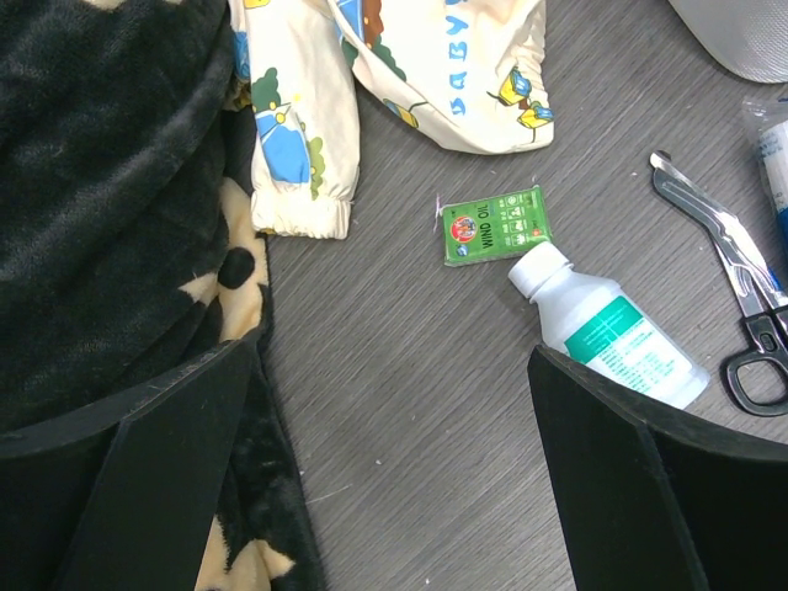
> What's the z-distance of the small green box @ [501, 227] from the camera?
I'd say 0.269 m.
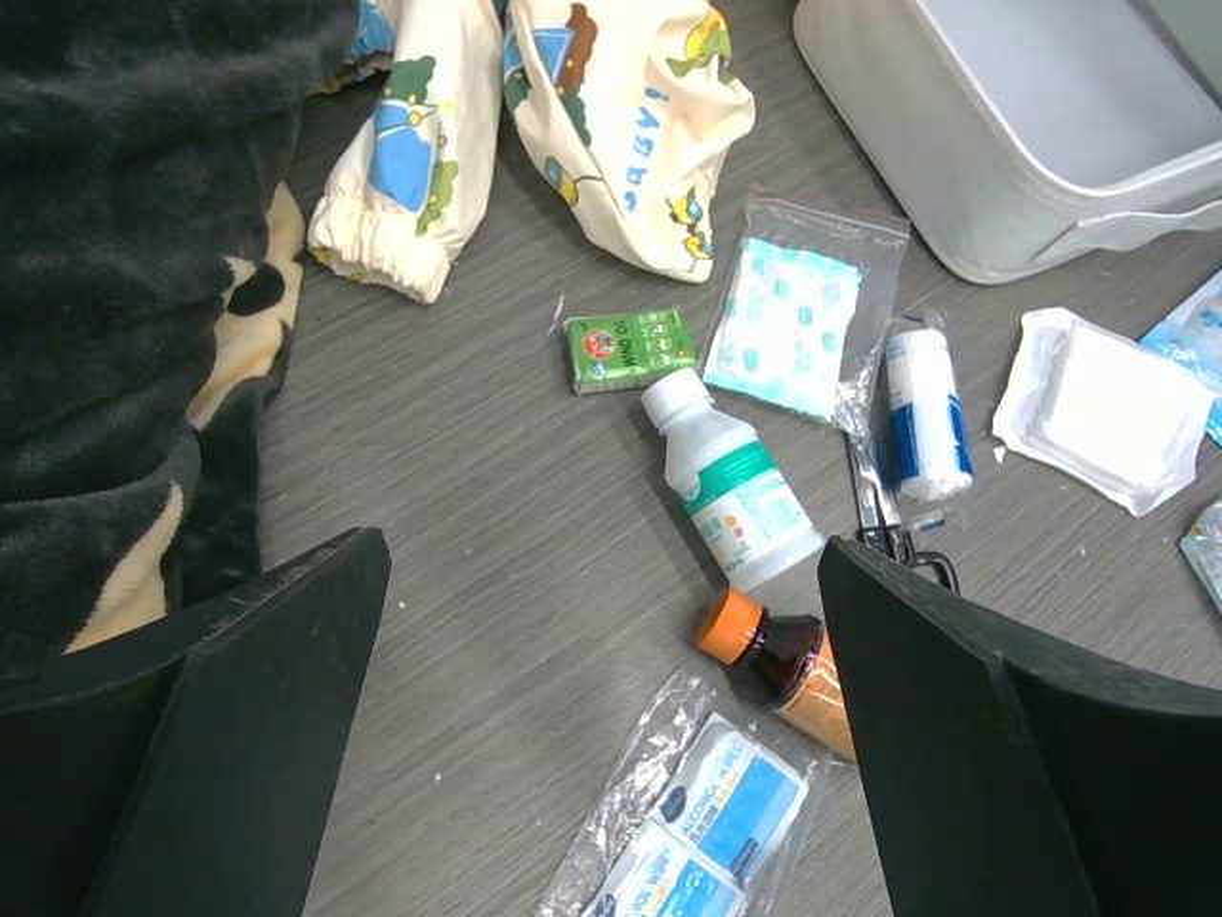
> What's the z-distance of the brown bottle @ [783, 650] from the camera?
I'd say 0.304 m.
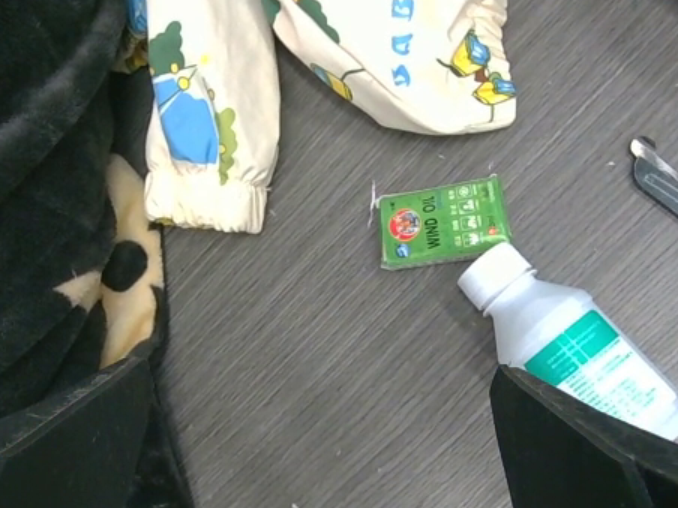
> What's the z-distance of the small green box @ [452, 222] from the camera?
I'd say 0.270 m.
